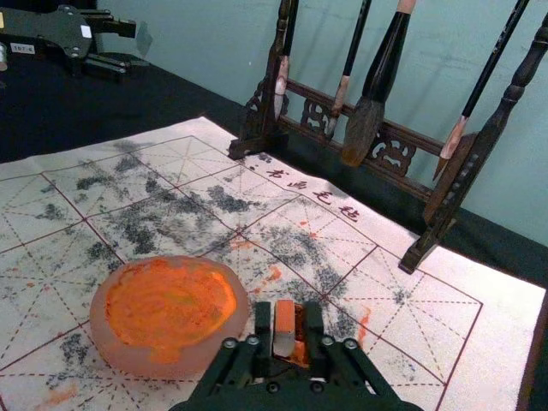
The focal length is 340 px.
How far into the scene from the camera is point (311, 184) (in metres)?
0.41

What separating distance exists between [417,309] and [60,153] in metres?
0.41

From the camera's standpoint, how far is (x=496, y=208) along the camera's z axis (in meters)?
0.40

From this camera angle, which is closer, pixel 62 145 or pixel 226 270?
pixel 226 270

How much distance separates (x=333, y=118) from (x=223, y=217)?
6.18 inches

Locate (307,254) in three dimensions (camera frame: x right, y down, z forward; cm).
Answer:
(3.3, 4.5, 30.9)

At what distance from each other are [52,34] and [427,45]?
1.329 ft

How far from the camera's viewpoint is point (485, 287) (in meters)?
0.30

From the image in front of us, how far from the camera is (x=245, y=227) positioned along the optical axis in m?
0.33

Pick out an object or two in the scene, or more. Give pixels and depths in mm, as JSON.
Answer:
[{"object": "block", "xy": [284, 318], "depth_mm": 150}]

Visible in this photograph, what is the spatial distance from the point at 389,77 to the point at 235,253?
0.21 m

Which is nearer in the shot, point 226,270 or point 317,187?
point 226,270

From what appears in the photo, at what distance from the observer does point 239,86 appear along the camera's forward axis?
2.005ft

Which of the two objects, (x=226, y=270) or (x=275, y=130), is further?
(x=275, y=130)

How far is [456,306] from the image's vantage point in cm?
28.3

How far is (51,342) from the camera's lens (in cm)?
21.3

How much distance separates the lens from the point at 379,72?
0.30 m

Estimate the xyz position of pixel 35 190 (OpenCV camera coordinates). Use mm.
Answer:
(-233, -15, 329)
